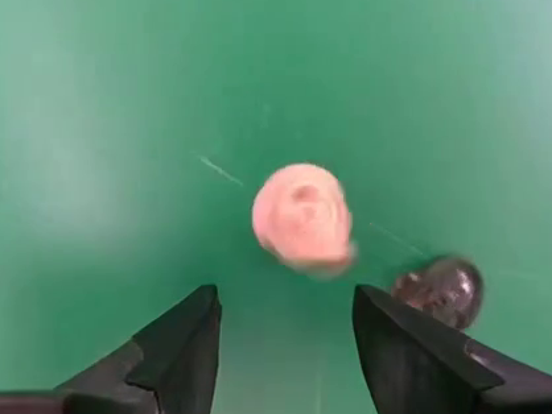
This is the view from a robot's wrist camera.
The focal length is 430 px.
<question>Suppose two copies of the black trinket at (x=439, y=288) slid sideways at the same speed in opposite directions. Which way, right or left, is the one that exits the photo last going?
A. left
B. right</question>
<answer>A.</answer>
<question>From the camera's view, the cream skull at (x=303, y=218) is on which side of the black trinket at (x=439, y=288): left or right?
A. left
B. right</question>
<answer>A.</answer>
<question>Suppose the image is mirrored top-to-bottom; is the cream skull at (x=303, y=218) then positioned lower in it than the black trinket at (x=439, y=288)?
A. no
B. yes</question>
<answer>B.</answer>
